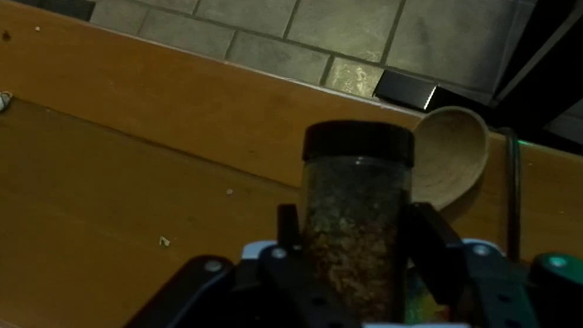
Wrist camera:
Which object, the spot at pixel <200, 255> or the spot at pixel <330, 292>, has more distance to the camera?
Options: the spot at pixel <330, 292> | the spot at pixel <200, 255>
the spot at pixel <200, 255>
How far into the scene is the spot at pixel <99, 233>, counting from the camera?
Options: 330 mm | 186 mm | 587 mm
330 mm
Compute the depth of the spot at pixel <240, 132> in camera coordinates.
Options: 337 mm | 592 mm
337 mm
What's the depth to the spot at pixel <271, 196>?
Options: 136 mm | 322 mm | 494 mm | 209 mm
322 mm
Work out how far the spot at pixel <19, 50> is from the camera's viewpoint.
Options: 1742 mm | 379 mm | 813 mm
379 mm
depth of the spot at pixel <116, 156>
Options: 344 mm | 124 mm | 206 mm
344 mm
